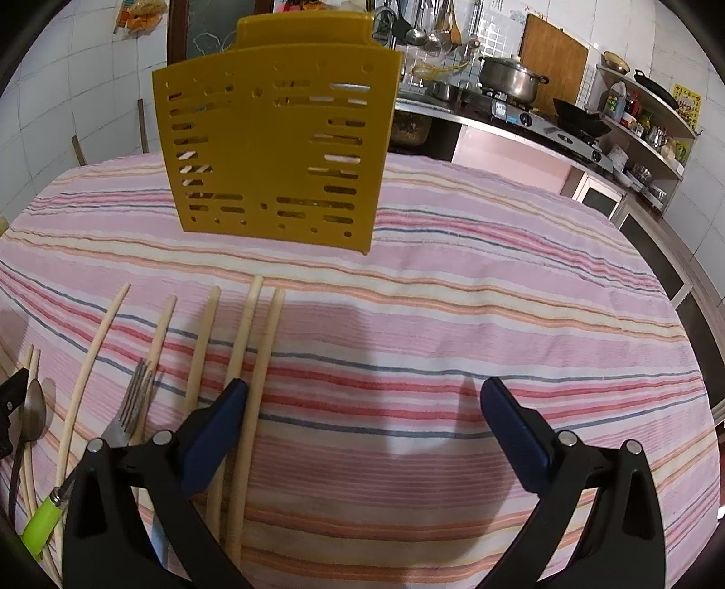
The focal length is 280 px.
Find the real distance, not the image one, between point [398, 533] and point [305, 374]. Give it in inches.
about 3.2 inches
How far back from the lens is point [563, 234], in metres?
about 0.239 metres
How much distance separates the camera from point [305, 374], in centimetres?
about 12.0 centimetres
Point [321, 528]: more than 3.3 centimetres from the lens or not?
yes
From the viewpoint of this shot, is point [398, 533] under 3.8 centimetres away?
no
